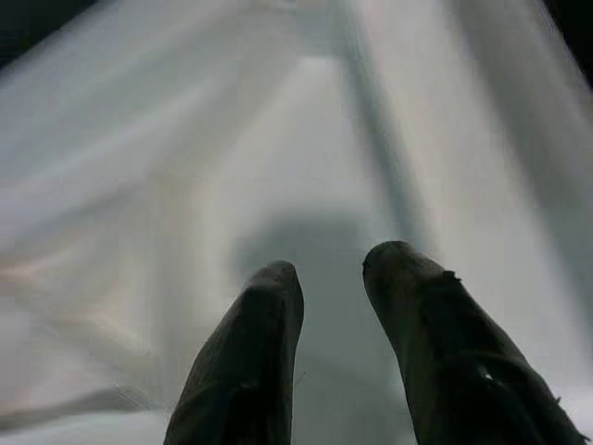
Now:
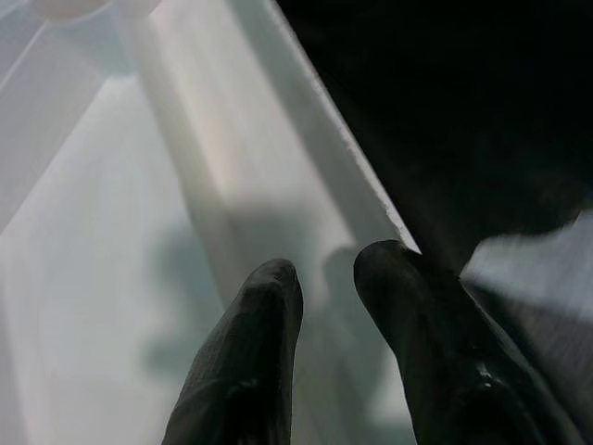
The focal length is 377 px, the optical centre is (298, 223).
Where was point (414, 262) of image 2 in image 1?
on the gripper
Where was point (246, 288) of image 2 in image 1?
on the gripper
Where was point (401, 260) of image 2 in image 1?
on the gripper
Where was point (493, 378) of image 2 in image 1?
on the gripper
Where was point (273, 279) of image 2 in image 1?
on the gripper
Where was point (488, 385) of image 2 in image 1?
on the gripper
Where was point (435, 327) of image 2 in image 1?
on the gripper
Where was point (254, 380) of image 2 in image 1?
on the gripper
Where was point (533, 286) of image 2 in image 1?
out of view
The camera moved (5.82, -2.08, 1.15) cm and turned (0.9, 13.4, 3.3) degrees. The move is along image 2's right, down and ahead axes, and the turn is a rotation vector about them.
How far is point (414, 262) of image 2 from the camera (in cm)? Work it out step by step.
Same point in image 1: it moves with the camera, so can't triangulate
Estimated depth ~ 8.1 cm
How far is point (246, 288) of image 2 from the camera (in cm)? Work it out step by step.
Same point in image 1: it moves with the camera, so can't triangulate
Estimated depth ~ 8.1 cm
